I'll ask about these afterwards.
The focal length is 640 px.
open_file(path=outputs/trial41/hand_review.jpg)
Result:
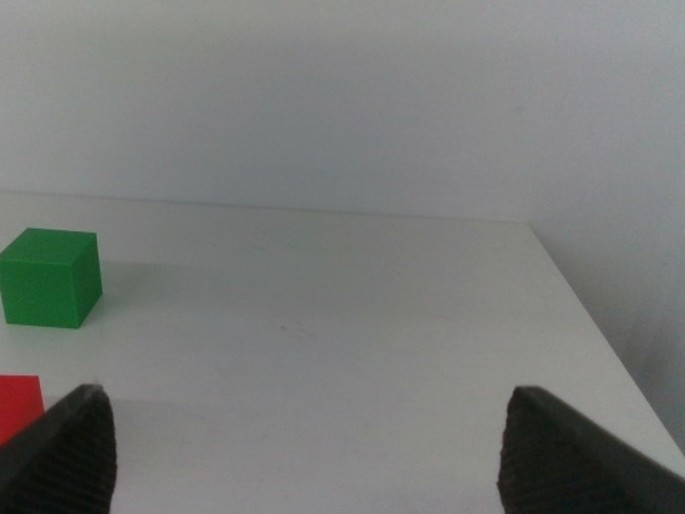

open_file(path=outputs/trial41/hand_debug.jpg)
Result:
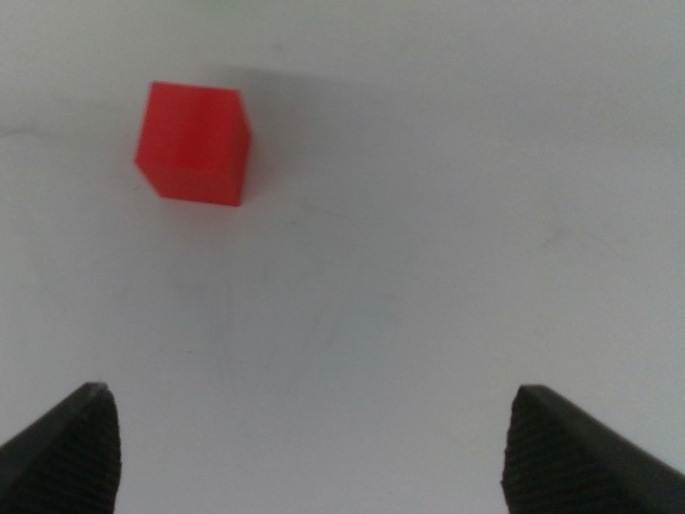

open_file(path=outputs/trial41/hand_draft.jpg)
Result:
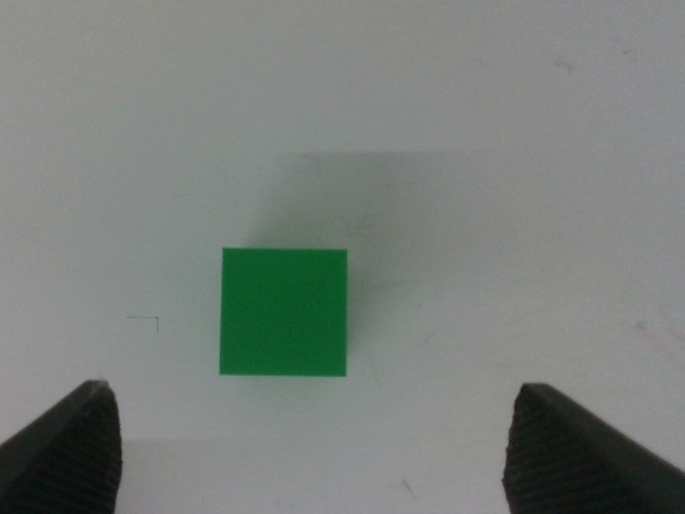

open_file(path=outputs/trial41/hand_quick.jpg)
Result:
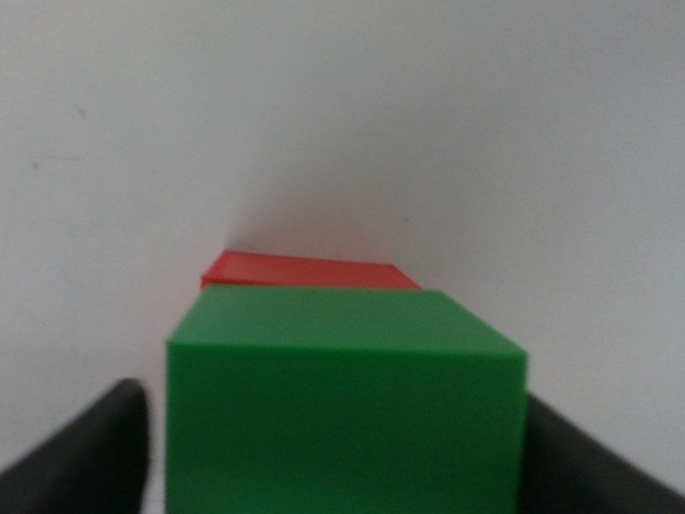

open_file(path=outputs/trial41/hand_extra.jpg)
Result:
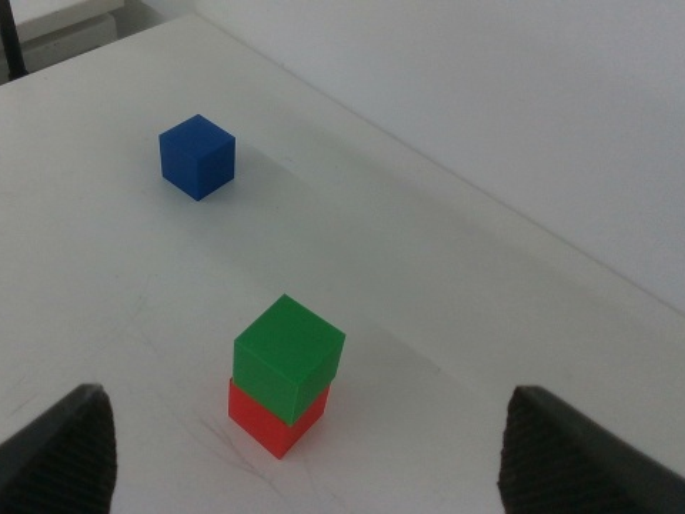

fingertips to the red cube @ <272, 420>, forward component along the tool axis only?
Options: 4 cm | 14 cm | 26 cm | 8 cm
26 cm
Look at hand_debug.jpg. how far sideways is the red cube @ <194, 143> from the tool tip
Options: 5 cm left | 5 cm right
5 cm left
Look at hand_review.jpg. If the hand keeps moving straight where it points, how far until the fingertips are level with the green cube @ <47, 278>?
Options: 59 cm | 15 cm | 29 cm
29 cm
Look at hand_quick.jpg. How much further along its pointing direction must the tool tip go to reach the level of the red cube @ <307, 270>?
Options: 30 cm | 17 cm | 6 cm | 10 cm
6 cm
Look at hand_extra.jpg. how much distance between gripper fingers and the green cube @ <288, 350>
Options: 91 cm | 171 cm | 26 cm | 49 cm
26 cm
